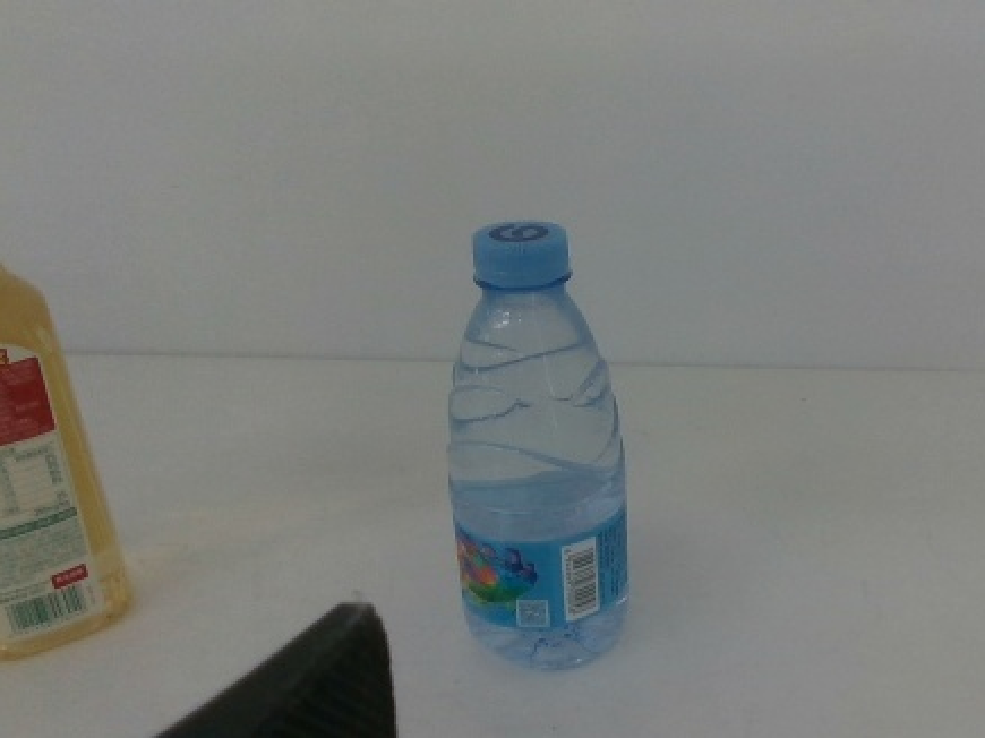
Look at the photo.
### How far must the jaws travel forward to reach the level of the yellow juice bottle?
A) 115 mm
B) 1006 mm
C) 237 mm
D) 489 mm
C

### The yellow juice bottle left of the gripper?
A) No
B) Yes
B

